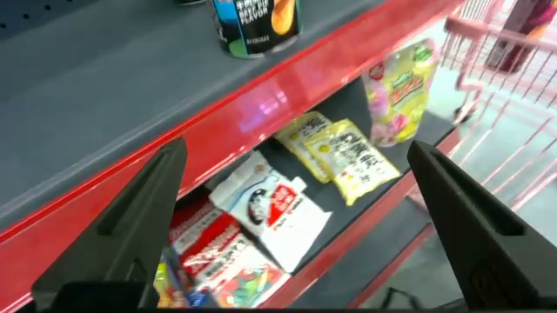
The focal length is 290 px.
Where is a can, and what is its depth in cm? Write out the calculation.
Location: (258, 25)
Opposite edges: (216, 28), (299, 28)
Apparent size = 299 - 216 = 83 px
Actual size ≈ 5.8 cm
Depth = focal length × actual size / apparent size = 290 × 5.8 / 83 = 20.3 cm
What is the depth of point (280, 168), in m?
0.66
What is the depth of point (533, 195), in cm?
102.4
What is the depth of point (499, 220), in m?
0.09
